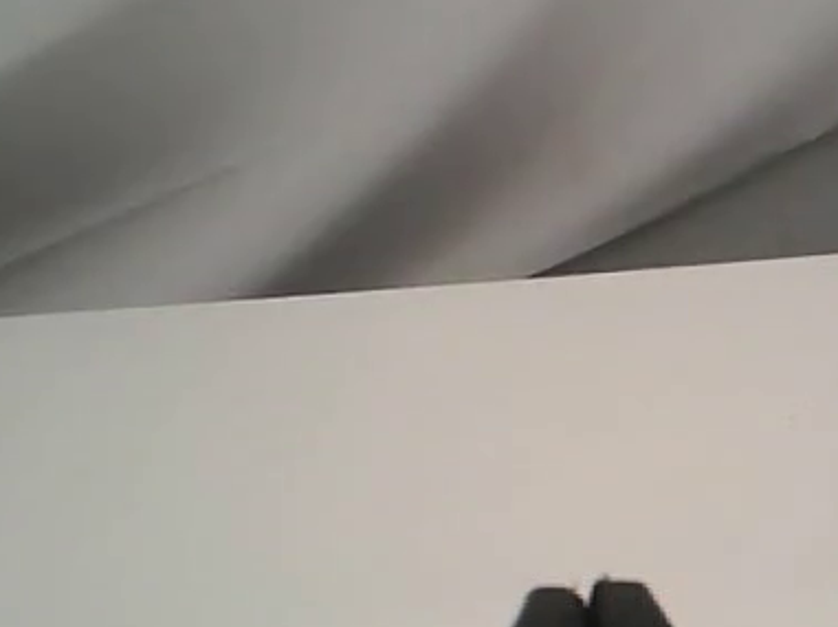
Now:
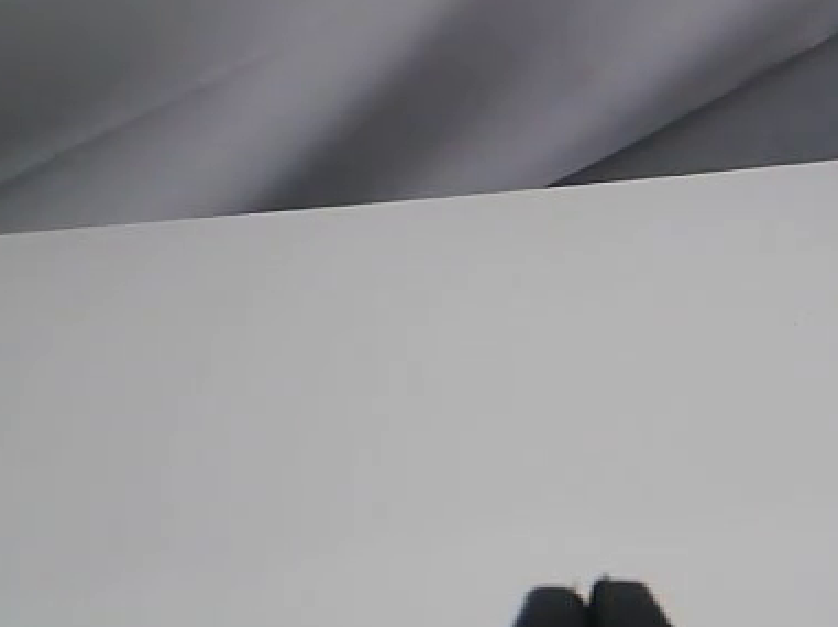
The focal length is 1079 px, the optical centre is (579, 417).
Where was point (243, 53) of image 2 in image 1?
[258, 143]
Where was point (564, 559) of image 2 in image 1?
out of view
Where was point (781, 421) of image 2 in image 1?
[778, 514]
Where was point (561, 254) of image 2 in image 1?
[564, 343]
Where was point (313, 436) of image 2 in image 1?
[319, 522]
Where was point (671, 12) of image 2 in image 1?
[673, 108]
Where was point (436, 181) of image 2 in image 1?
[442, 265]
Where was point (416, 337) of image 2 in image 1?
[422, 424]
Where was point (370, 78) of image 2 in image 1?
[381, 166]
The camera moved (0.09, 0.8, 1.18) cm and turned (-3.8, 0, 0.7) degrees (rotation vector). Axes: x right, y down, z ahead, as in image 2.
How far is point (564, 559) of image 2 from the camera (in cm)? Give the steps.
In image 1: out of view, so can't triangulate
Depth ≈ 39.2 cm
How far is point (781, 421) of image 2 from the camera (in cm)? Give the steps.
In image 1: (778, 514)
Lens distortion: small
Corrected for the turn = (778, 514) rotated by (3.8, 0, -0.7) degrees = (778, 440)
Parallax in y = 440 - 421 = 19 px
Pixels from centre = 440 - 417 = 23 px
Depth = (focal length * move down - pixels from centre * move ahead) / parallax = (1079 * 0.8 - 23 * 1.18) / 19 = (863.2 - 27.14) / 19 = 836.06 / 19 = 44.0 cm
